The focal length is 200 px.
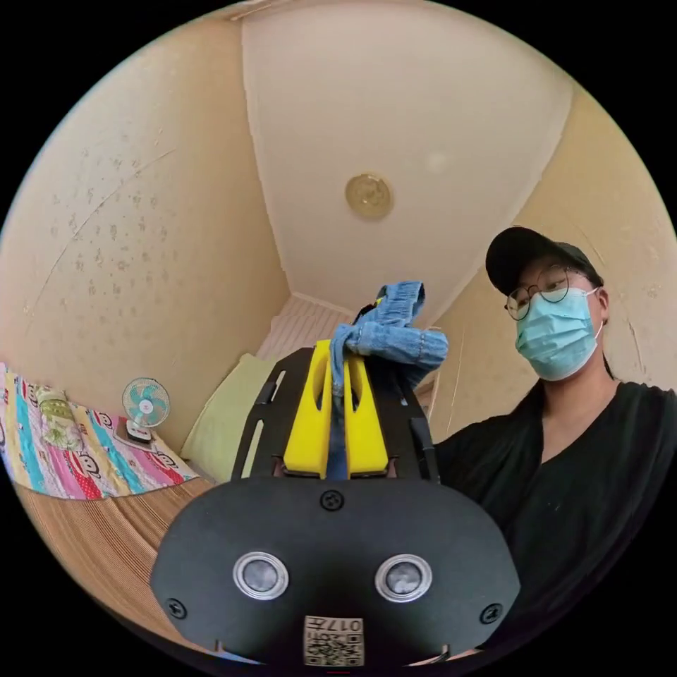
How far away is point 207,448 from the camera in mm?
1691

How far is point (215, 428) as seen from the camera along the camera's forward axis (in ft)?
5.96
